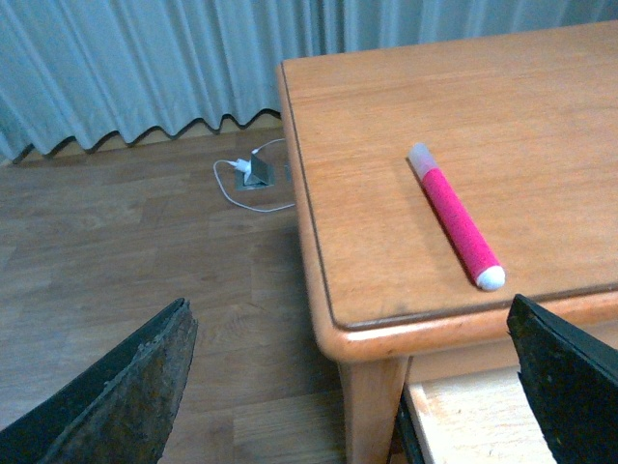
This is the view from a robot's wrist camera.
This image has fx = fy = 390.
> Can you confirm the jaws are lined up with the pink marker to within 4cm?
no
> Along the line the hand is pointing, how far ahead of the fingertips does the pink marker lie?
approx. 13.6cm
